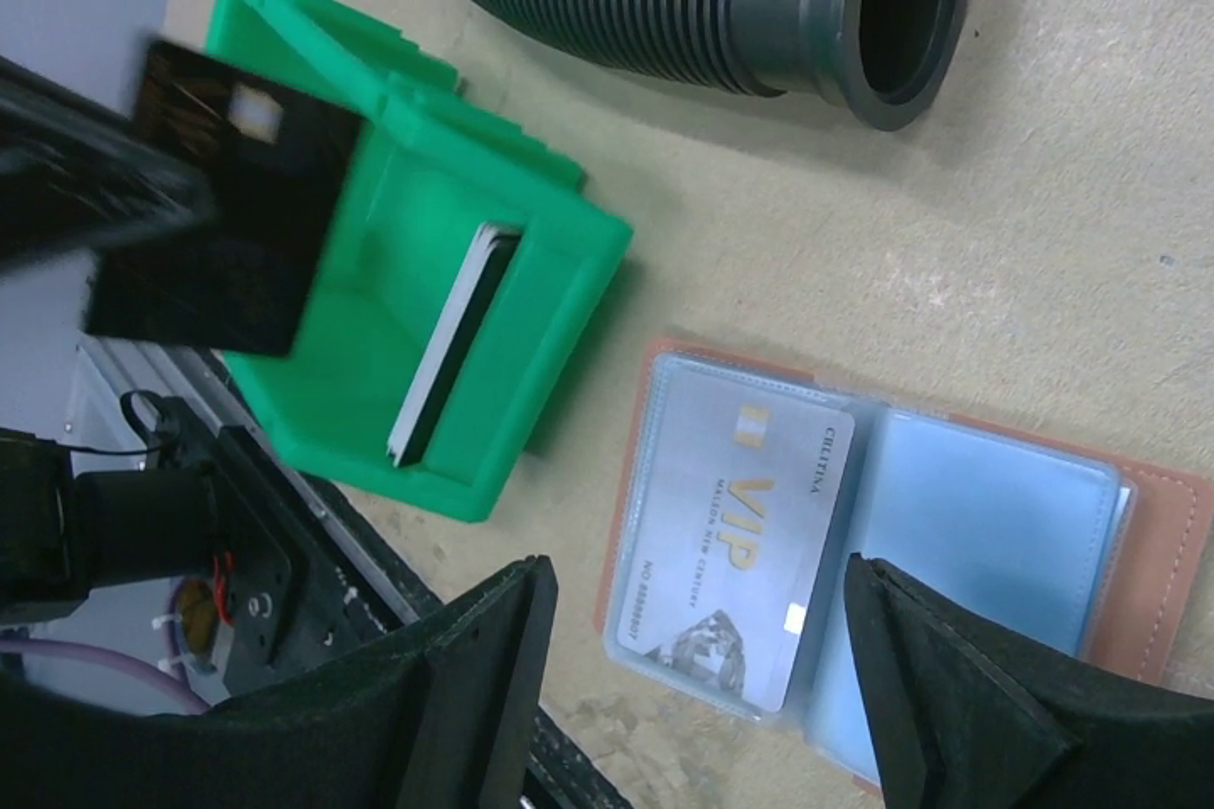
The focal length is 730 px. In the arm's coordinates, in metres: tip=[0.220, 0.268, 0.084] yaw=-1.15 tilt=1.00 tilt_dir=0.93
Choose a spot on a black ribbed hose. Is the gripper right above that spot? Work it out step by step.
Black ribbed hose: at (698, 49)
Spot straight below the gripper: (828, 516)
Gap right in the picture ≈ -0.024 m
Gap up in the picture ≈ 0.121 m
Picture right, in the arm's axes = (cos(yaw), sin(yaw)) = (cos(-1.15), sin(-1.15)) = (0.408, -0.913)
Picture up, in the arm's axes = (-sin(yaw), cos(yaw)) = (0.913, 0.408)
Move = gap right · picture right + gap up · picture up = -0.024 · (0.408, -0.913) + 0.121 · (0.913, 0.408) = (0.101, 0.071) m
Target = tip + move = (0.220, 0.268) + (0.101, 0.071) = (0.321, 0.339) m
Distance to move = √(0.101² + 0.071²) = 0.123 m
Lined up (within 0.02 m)? 0.123 ≥ 0.02, so no
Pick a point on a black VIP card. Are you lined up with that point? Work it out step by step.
Black VIP card: at (206, 290)
Spot straight below the gripper: (828, 516)
Gap right in the picture ≈ -0.143 m
Gap up in the picture ≈ 0.061 m
Picture right, in the arm's axes = (cos(yaw), sin(yaw)) = (cos(-1.15), sin(-1.15)) = (0.408, -0.913)
Picture up, in the arm's axes = (-sin(yaw), cos(yaw)) = (0.913, 0.408)
Move = gap right · picture right + gap up · picture up = -0.143 · (0.408, -0.913) + 0.061 · (0.913, 0.408) = (-0.003, 0.155) m
Target = tip + move = (0.220, 0.268) + (-0.003, 0.155) = (0.217, 0.423) m
Distance to move = √((-0.003)² + 0.155²) = 0.155 m
Lined up (within 0.02 m)? 0.155 ≥ 0.02, so no
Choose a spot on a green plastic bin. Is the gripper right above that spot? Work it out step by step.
Green plastic bin: at (331, 403)
Spot straight below the gripper: (828, 516)
Gap right in the picture ≈ -0.181 m
Gap up in the picture ≈ 0.031 m
Picture right, in the arm's axes = (cos(yaw), sin(yaw)) = (cos(-1.15), sin(-1.15)) = (0.408, -0.913)
Picture up, in the arm's axes = (-sin(yaw), cos(yaw)) = (0.913, 0.408)
Move = gap right · picture right + gap up · picture up = -0.181 · (0.408, -0.913) + 0.031 · (0.913, 0.408) = (-0.046, 0.178) m
Target = tip + move = (0.220, 0.268) + (-0.046, 0.178) = (0.174, 0.446) m
Distance to move = √((-0.046)² + 0.178²) = 0.184 m
Lined up (within 0.02 m)? 0.184 ≥ 0.02, so no
